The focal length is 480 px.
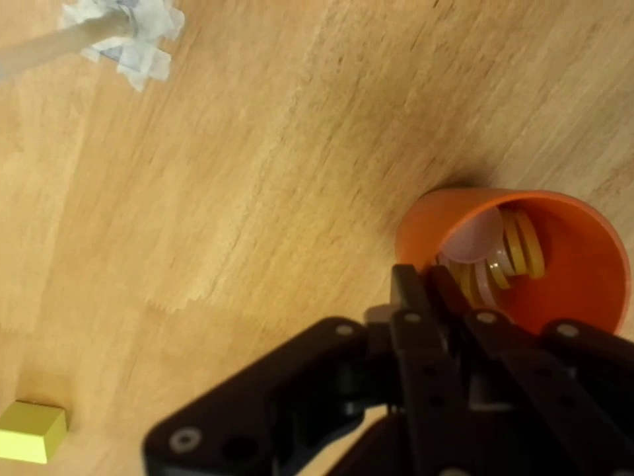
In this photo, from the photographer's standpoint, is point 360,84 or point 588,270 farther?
point 360,84

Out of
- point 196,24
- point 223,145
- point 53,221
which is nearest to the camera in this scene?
point 196,24

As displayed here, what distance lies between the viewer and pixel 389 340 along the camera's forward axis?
0.124 metres

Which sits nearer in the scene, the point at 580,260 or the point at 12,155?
the point at 580,260

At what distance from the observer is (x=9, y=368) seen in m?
0.324

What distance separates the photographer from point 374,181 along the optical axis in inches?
9.41

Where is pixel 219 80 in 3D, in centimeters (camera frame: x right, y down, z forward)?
(-4.3, -7.0, 21.7)

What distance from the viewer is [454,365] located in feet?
0.328

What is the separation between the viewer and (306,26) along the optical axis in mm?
204

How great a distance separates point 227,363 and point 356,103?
186 millimetres

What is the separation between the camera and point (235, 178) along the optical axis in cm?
24.2

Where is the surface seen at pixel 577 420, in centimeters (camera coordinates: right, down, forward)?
(4.5, 3.1, 8.2)

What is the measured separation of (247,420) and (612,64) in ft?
0.687

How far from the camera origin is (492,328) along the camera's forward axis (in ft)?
0.401

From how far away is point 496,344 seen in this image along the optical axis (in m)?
0.114

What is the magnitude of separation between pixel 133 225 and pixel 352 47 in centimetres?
14.5

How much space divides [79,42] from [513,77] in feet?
0.562

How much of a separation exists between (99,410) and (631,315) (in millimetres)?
348

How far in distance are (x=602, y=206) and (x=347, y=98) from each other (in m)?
0.139

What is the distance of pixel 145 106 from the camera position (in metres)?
0.225

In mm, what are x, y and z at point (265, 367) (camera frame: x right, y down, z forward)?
(-11, 28, 106)

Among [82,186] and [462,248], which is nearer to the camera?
[462,248]

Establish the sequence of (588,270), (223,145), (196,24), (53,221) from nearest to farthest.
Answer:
(588,270), (196,24), (223,145), (53,221)
